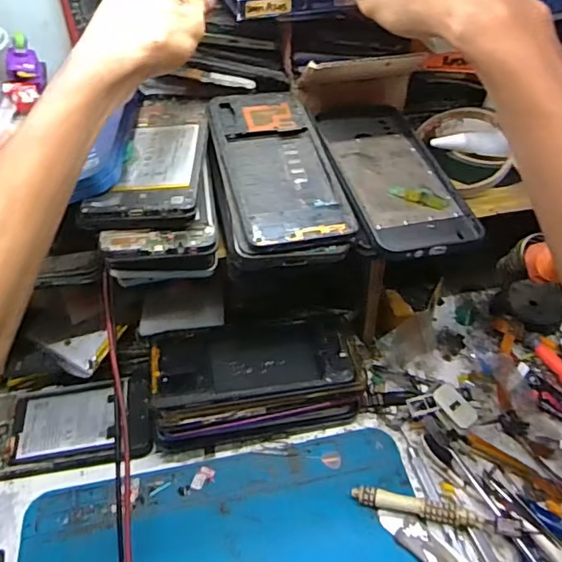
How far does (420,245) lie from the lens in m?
0.349

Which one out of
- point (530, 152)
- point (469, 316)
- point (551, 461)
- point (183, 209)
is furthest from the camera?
point (469, 316)

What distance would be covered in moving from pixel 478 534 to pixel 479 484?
35 millimetres

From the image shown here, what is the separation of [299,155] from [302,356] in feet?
0.514

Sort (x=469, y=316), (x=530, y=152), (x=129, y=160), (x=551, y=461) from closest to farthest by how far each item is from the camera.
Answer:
(x=530, y=152), (x=129, y=160), (x=551, y=461), (x=469, y=316)

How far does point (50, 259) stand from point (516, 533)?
0.382 meters

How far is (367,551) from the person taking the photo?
1.258 feet

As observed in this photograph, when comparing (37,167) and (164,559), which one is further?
(164,559)

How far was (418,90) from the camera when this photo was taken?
473 mm

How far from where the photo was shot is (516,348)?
502mm

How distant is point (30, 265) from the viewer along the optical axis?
25.0cm

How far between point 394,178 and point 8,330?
27.9 centimetres

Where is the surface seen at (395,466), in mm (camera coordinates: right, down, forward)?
(92, 149, 426)

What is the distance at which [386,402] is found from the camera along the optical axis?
46.4cm

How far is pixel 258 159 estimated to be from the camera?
38.2 centimetres

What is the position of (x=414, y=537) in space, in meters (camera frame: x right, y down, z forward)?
(0.096, 0.184, 0.379)

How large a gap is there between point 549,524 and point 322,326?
0.716 feet

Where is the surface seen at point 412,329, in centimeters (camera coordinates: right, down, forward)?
(12.2, 4.5, 49.1)

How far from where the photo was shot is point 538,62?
256mm

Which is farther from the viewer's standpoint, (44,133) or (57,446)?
(57,446)

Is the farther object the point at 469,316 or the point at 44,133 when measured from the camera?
the point at 469,316

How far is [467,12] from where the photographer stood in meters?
0.264

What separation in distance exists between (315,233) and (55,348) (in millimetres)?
265
